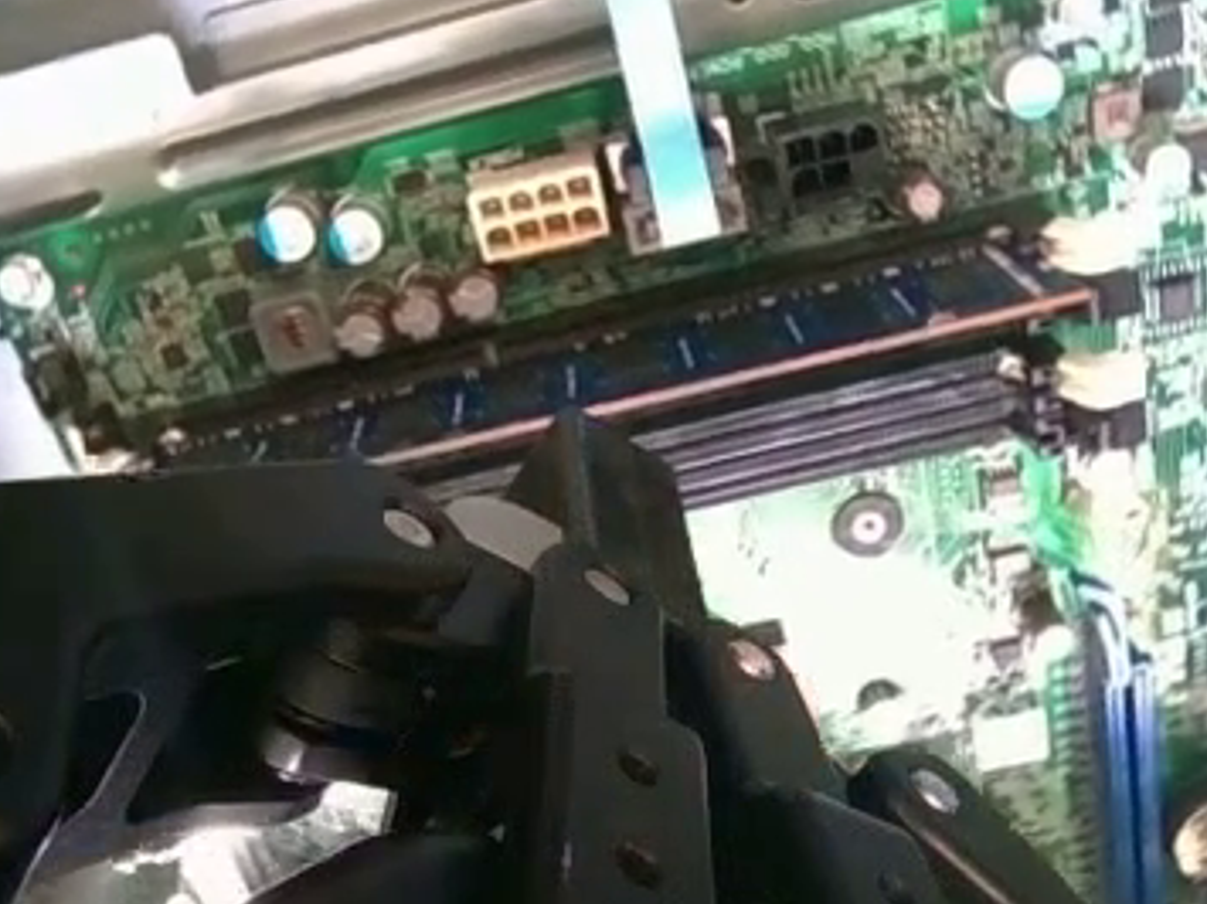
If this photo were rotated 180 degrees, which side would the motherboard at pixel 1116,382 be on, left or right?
Left
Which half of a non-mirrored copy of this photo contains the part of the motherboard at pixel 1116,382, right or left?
Right
